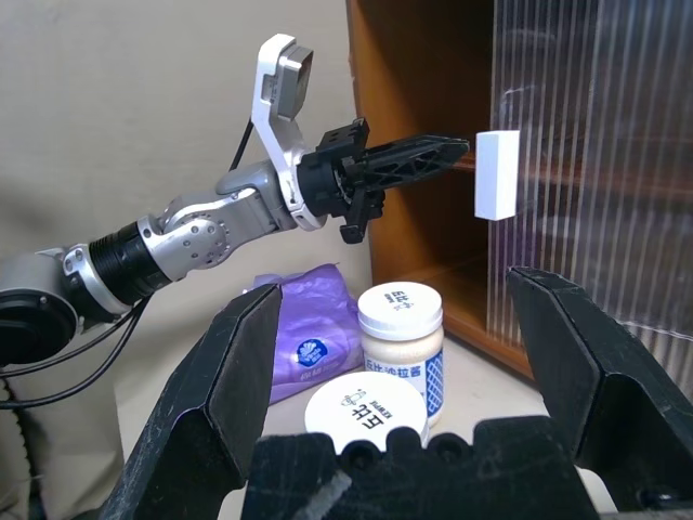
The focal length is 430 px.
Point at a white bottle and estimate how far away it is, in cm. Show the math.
Pixel: (401, 313)
Edge pixels: (365, 356), (442, 352)
Size in the image = √((442 - 365)² + (356 - 352)²) = 77 px
True size ≈ 4.9 cm
Depth = focal length · true size / size in the image = 430 · 4.9 / 77 = 27.4 cm
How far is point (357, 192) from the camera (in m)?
0.286
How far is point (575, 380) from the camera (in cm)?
7.3
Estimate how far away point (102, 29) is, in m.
0.805
